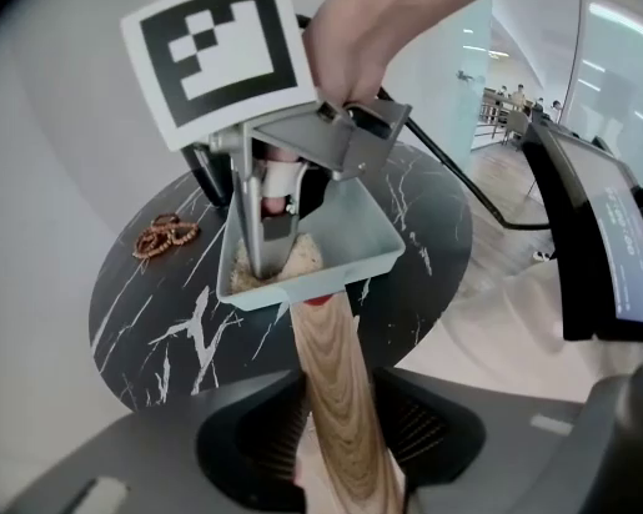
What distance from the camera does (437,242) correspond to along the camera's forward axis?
0.190 metres

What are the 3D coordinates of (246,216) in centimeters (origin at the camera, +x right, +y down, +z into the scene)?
(-4.8, -2.6, 11.7)

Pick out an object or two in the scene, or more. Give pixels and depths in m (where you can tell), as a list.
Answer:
- black marble table [150, 318]
- pan [370, 238]: 0.200 m

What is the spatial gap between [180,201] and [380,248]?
0.467 metres

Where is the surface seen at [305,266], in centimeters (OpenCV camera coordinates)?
(-1.4, 0.8, 15.6)

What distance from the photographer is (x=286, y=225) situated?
0.127 meters

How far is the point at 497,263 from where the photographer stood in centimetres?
89.7

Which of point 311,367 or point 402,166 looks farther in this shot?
point 402,166

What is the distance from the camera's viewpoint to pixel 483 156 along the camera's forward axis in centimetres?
192.4

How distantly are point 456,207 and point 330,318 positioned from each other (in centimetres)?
24.5

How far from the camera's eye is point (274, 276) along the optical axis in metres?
0.165

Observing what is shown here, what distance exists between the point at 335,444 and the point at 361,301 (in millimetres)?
113

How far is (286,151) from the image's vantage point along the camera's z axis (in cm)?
9.5

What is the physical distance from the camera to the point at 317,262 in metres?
0.159

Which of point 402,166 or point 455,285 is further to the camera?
point 402,166

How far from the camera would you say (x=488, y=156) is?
193.1cm

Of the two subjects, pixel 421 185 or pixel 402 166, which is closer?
pixel 421 185

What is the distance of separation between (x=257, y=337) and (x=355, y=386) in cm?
10.2
